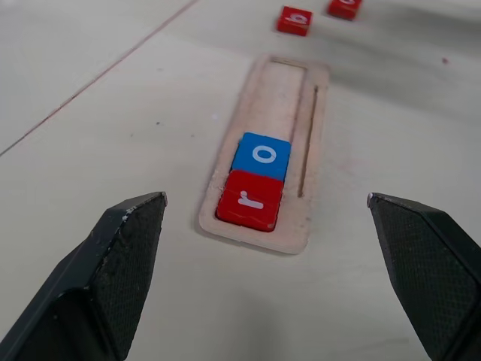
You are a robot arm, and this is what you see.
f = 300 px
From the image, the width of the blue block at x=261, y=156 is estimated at 0.03 meters.
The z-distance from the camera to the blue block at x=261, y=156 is 0.17 meters.
